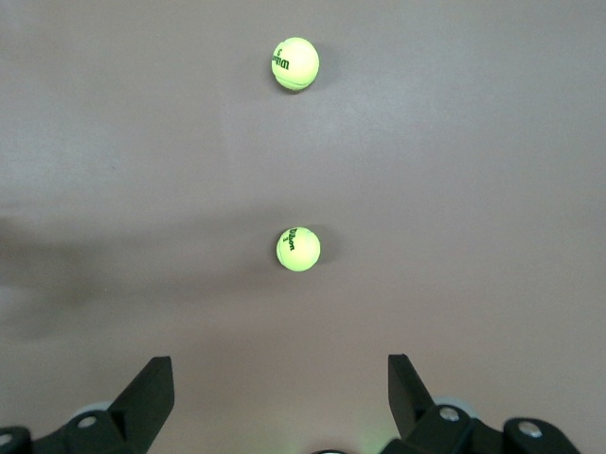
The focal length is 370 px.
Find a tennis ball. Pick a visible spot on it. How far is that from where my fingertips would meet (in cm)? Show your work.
Where the fingertips would meet: pixel (280, 361), depth: about 16.4 cm
Tennis ball: pixel (295, 61), depth: about 50.0 cm
Forward = object depth - fingertip depth = 50.0 - 16.4 = 33.6 cm
Right of the fingertips: about -0.2 cm
Down from the fingertips: about -28.8 cm
Straight-line distance = sqrt(forward^2 + right^2 + down^2) = sqrt(33.6^2 + (-0.2)^2 + (-28.8)^2) = 44.3 cm
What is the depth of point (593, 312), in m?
0.638
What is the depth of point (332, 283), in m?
0.628
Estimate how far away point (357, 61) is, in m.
0.556
